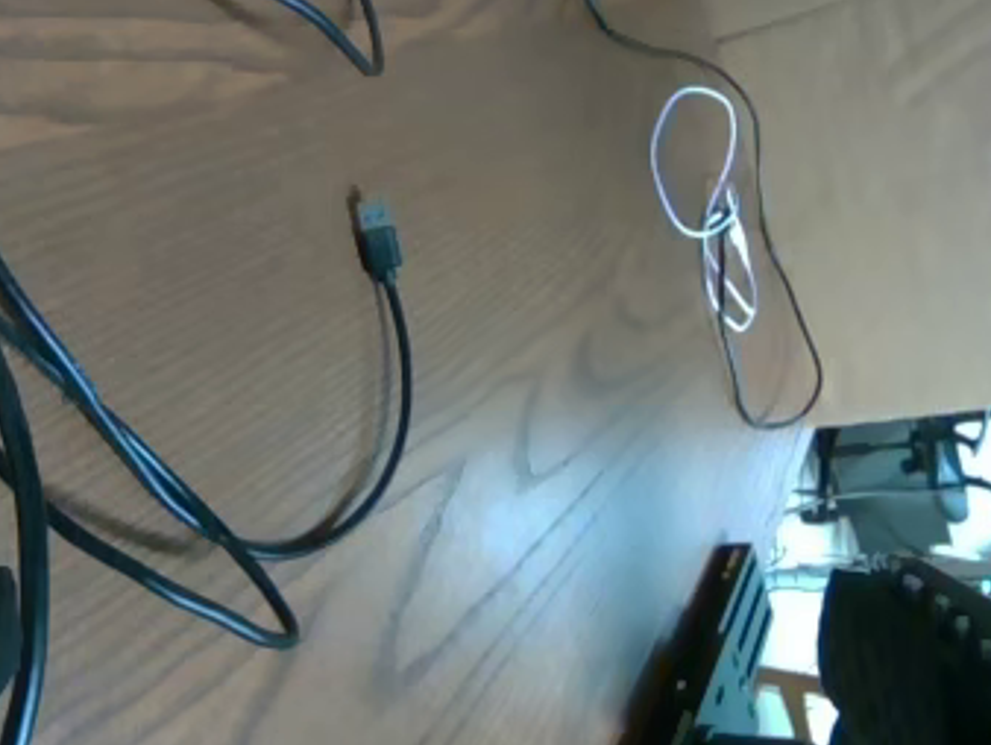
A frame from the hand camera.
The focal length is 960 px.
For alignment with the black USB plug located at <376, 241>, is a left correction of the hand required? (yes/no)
yes
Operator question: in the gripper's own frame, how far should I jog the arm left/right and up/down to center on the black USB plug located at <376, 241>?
left 0.8 in, down 3.6 in
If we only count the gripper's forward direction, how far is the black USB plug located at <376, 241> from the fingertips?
11.6 in
